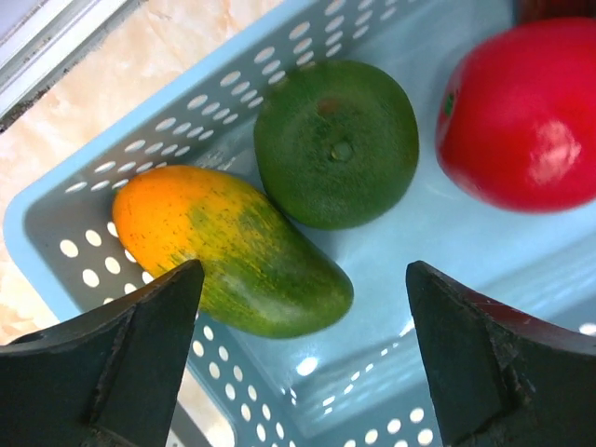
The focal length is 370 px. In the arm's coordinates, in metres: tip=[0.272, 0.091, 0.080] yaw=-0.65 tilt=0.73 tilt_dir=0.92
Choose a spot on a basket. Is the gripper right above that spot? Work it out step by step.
Basket: at (345, 386)
Where the gripper would land: (305, 261)
Gap right in the picture ≈ 0.024 m
Gap up in the picture ≈ -0.094 m
Picture right, in the arm's axes = (cos(yaw), sin(yaw)) = (cos(-0.65), sin(-0.65)) = (0.796, -0.605)
Picture up, in the arm's axes = (-sin(yaw), cos(yaw)) = (0.605, 0.796)
Move = gap right * picture right + gap up * picture up = 0.024 * (0.796, -0.605) + (-0.094) * (0.605, 0.796) = (-0.038, -0.089) m
New position = tip + move = (0.272, 0.091) + (-0.038, -0.089) = (0.234, 0.002) m
Distance to move = sqrt((-0.038)^2 + (-0.089)^2) = 0.097 m
Lined up (within 0.02 m)? 0.097 >= 0.02, so no
